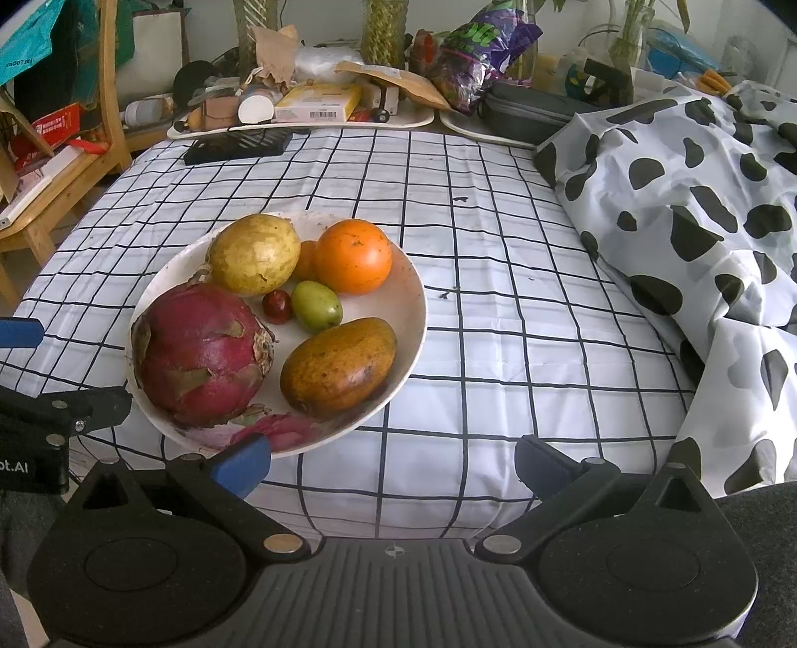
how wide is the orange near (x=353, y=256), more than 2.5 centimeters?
Yes.
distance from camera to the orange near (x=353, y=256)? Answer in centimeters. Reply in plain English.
In this image, the depth of the orange near (x=353, y=256) is roughly 22.6 centimeters.
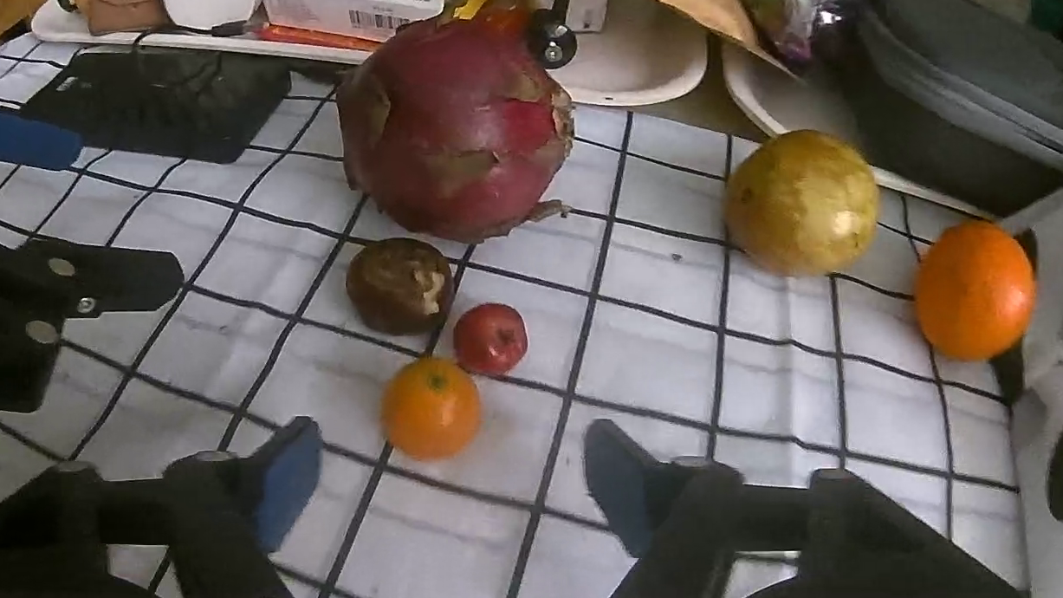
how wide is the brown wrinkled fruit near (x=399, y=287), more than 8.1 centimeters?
No.
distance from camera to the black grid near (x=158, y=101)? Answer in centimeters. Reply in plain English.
In this image, the depth of the black grid near (x=158, y=101) is roughly 28.7 centimeters.
